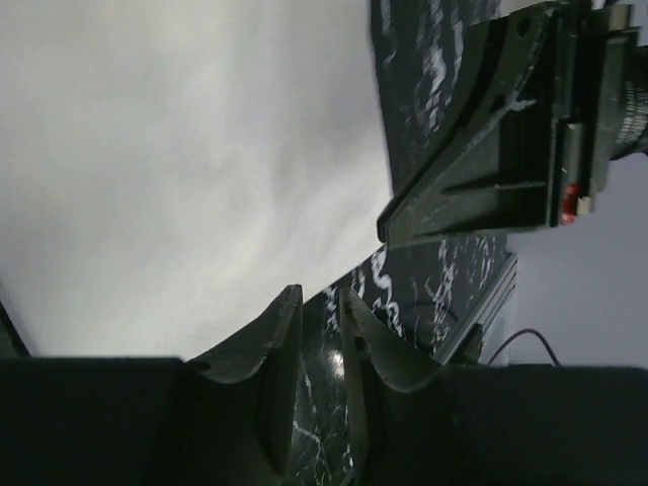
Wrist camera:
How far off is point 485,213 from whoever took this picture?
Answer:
about 19.7 centimeters
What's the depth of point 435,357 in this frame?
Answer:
about 54.1 centimeters
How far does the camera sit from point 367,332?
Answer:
about 9.8 centimeters
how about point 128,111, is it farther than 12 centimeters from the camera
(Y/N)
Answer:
Y
